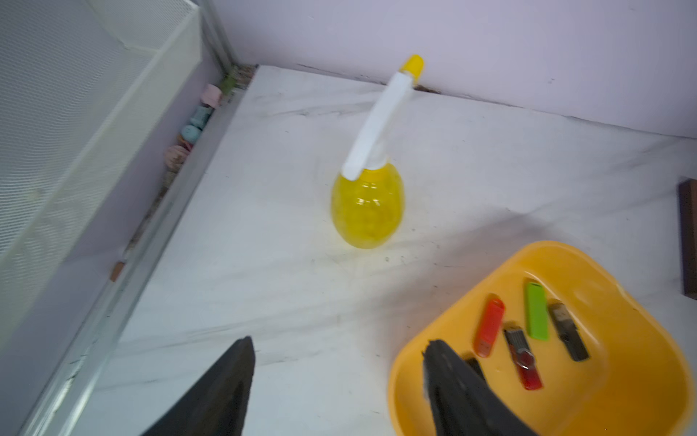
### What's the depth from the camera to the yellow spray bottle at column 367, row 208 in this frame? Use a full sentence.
Along the camera's viewing axis, the yellow spray bottle at column 367, row 208 is 24.2 centimeters out.

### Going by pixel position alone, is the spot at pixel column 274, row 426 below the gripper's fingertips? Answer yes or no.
Yes.

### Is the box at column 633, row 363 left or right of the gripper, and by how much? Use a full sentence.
The lateral shift required before the jaws line up with the box at column 633, row 363 is 28.8 centimeters right.

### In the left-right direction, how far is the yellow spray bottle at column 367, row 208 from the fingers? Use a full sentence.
Measured left/right from the fingertips, the yellow spray bottle at column 367, row 208 sits 2.3 centimeters right.

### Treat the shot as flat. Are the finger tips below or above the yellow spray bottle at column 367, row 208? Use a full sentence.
The finger tips appear below the yellow spray bottle at column 367, row 208 in the shot.

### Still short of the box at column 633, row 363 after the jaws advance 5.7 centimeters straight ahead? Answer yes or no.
Yes.

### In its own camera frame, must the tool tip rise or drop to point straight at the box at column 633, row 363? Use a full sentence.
In the camera picture, the jaws need to travel toward the box at column 633, row 363 by going down.

